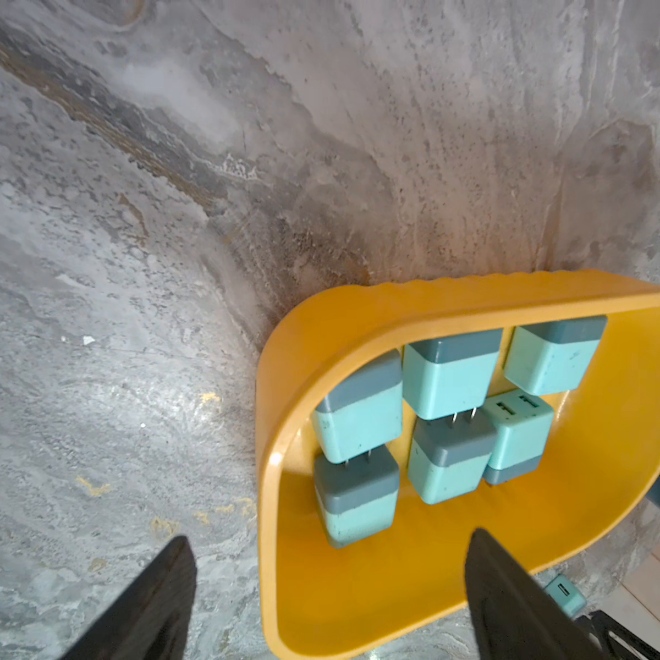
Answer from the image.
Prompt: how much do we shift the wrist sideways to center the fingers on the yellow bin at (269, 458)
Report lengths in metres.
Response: left: 0.017 m

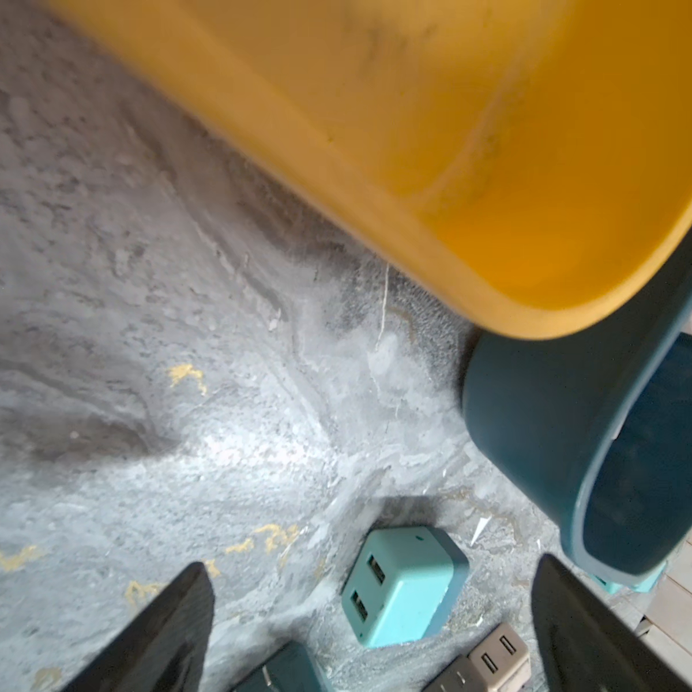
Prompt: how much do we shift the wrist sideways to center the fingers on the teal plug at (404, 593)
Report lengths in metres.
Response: right: 0.013 m

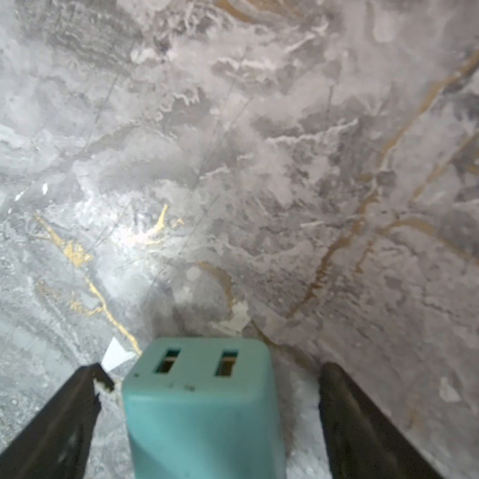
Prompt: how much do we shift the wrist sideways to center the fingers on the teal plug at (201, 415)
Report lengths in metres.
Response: left: 0.004 m

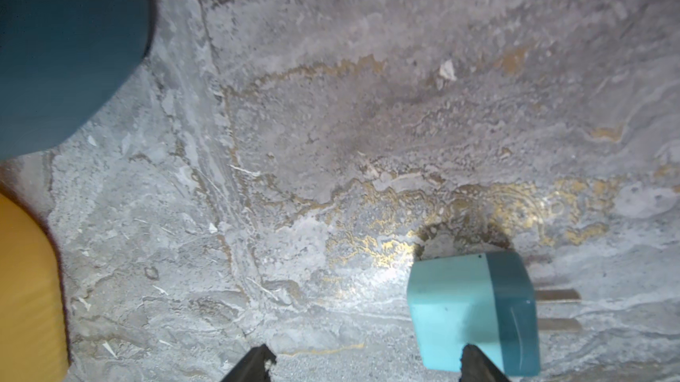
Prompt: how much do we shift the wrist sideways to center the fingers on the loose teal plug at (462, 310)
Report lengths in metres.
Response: right: 0.034 m

